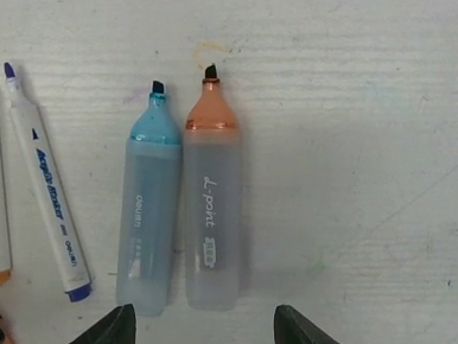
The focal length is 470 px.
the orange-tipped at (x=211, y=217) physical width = 2.5 centimetres
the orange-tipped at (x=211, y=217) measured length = 10.4 centimetres
